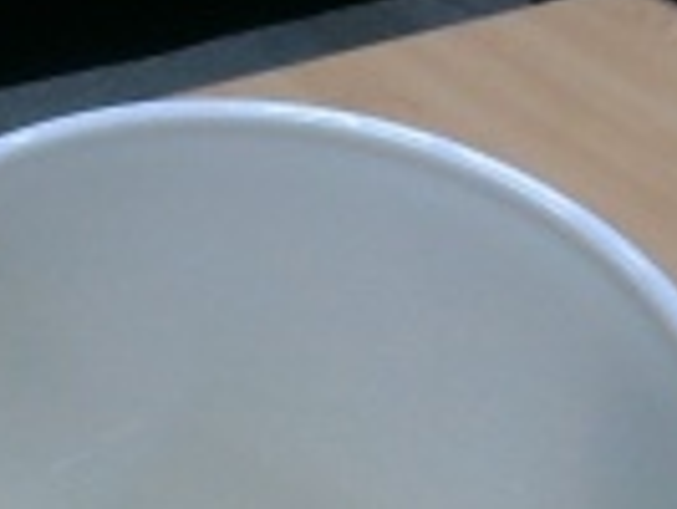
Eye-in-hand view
1. Who's closer to the camera, pixel (104, 2) or pixel (603, 73)?
pixel (603, 73)
2. what is distance between pixel (603, 73) and pixel (27, 22)
roughly 71 cm
3. Taking depth into account, what's the distance between pixel (608, 195) and pixel (323, 94)?
roughly 12 cm
